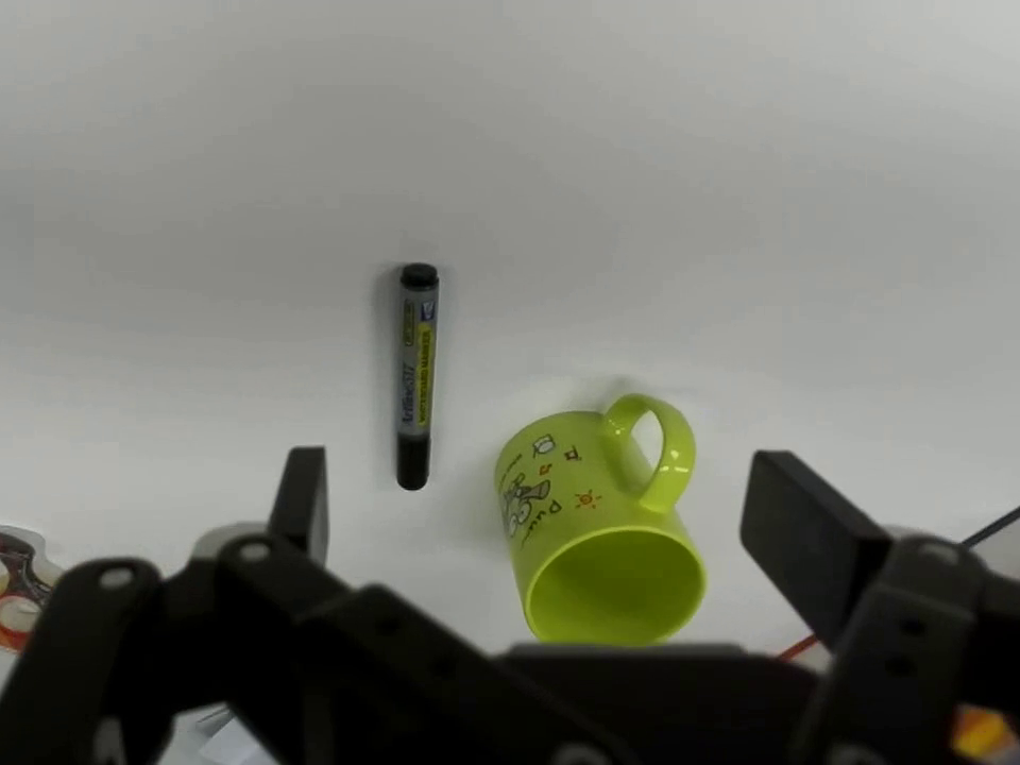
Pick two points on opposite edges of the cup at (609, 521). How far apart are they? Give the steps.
True span ~ 8.2 cm
Edges: (505, 530), (676, 516)
Span in pixels = sqrt((676 - 505)**2 + (530 - 516)**2) = 172 px
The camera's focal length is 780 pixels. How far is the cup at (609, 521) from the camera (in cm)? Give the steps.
Depth = focal length * true span / span in pixels = 780 * 8.2 / 172 = 37.2 cm
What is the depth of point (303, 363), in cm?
40.1
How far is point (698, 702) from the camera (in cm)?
8.8
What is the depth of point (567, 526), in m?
0.354
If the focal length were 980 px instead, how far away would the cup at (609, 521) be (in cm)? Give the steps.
Depth = focal length * true span / span in pixels = 980 * 8.2 / 172 = 46.7 cm
